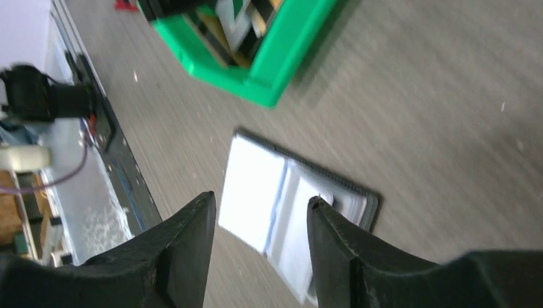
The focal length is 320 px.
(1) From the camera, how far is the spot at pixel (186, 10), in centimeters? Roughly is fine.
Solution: roughly 19 cm
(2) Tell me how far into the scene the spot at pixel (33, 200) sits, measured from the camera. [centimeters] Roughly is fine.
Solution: roughly 342 cm
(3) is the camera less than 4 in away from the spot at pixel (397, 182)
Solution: no
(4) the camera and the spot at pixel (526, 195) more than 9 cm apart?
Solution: yes
